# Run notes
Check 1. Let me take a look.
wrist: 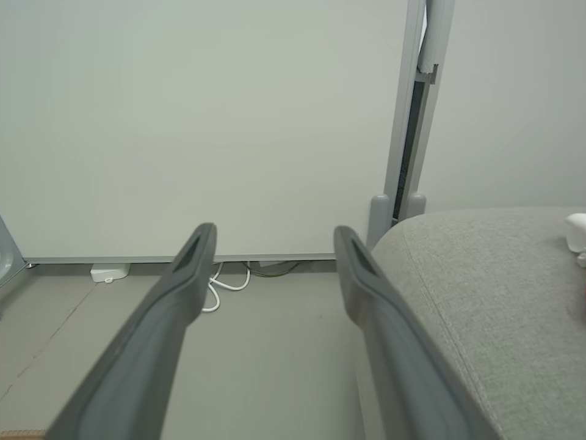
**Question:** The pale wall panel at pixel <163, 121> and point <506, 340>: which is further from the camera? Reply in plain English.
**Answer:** The farther one is the pale wall panel at pixel <163, 121>.

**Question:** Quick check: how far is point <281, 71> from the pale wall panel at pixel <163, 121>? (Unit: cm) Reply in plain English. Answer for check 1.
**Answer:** It's about 25.8 cm.

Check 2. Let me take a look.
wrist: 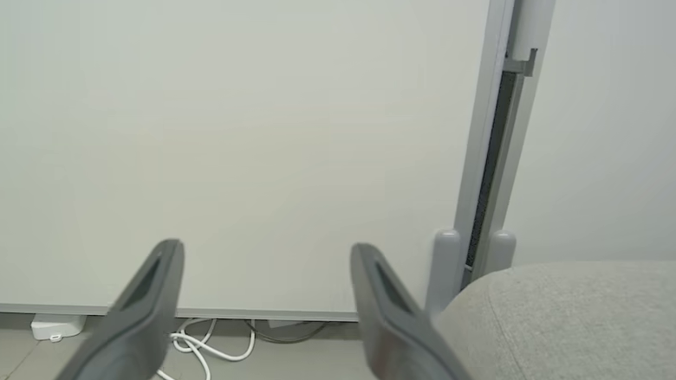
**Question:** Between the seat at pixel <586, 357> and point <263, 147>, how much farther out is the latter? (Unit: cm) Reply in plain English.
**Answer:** Depth difference is 33.8 cm.

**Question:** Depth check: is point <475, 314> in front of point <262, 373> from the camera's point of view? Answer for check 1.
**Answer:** yes

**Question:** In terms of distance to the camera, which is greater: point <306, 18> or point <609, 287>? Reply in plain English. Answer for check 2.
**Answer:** Point <306, 18> is more distant.

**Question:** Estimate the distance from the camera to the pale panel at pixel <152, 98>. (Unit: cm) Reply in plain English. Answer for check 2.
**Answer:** About 58.6 cm from the camera.

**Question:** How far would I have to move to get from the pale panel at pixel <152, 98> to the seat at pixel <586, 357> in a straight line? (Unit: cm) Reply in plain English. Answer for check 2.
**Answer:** Approximately 57.2 cm.

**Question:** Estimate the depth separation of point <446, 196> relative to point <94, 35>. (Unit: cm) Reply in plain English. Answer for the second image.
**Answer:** Point <446, 196> sits 11.9 cm further back.

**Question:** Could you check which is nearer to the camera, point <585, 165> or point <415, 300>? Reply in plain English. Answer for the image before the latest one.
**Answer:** Point <415, 300>.

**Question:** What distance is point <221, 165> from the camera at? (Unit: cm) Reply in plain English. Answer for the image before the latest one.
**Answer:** It's 64.3 cm away.

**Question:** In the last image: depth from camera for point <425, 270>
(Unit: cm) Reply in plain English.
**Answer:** Its depth is about 71.8 cm.

